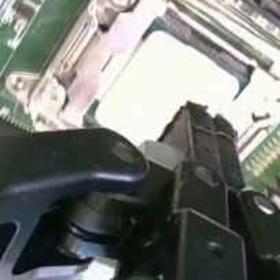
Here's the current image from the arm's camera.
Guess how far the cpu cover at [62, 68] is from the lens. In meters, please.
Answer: 0.195 m
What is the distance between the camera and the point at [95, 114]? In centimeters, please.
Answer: 20.4 cm
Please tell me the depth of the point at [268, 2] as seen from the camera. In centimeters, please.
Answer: 18.6 cm
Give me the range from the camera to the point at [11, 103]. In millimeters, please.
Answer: 210 mm
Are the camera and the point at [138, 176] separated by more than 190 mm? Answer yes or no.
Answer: no
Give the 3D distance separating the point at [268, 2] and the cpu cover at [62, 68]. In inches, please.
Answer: 2.9 in
